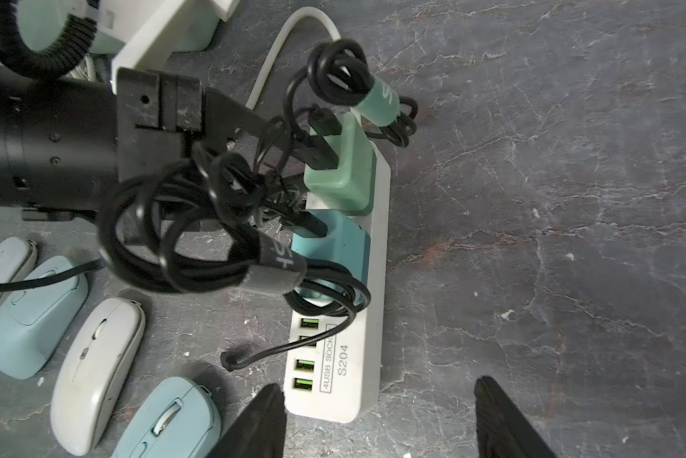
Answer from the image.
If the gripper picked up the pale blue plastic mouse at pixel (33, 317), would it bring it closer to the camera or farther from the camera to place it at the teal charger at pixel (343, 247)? closer
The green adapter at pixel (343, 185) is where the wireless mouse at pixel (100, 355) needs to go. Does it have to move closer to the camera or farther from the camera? closer
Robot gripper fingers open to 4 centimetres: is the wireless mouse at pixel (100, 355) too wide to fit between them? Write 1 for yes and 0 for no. 1
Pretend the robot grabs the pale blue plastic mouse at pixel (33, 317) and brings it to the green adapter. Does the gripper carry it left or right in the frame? right
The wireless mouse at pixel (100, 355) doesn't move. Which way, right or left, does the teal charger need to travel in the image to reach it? left
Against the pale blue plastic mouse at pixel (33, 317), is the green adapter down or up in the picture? up
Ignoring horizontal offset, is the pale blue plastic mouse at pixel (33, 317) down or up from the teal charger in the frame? down
